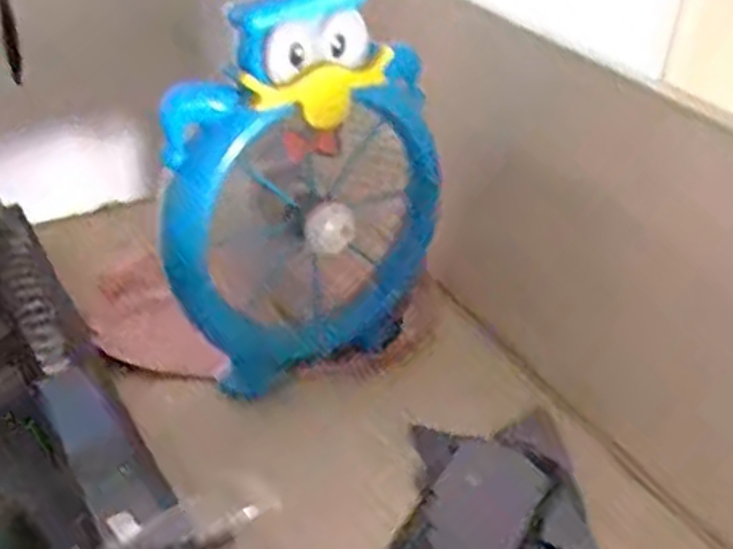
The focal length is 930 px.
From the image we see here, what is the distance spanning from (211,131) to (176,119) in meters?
0.036

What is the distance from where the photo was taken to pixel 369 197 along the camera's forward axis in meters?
0.775

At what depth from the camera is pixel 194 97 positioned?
0.599 metres

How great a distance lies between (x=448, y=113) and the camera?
0.770m

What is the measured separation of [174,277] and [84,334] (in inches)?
4.37

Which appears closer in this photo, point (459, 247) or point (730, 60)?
point (459, 247)

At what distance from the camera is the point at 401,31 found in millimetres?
742

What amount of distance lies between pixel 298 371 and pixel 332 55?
0.262m

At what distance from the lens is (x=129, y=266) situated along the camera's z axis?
0.844 meters

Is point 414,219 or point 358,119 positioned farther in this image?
point 414,219

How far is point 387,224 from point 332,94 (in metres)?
0.179

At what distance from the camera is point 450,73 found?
0.758m

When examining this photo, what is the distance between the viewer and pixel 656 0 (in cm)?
160.3

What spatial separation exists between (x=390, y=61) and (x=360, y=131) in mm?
56

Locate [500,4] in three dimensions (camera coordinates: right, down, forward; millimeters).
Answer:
(201, -407, 1415)

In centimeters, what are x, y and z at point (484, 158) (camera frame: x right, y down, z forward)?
(9.6, -9.5, 77.2)

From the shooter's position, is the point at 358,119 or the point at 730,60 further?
the point at 730,60

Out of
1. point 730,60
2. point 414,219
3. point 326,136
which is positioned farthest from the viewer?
point 730,60

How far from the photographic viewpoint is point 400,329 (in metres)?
0.790

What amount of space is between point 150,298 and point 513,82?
36.8 cm

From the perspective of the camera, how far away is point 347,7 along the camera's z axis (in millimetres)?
639

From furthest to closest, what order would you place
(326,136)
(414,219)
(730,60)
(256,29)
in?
(730,60) > (414,219) > (326,136) > (256,29)

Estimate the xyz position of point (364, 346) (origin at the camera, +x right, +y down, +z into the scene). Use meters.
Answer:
(-0.002, 0.061, 0.785)
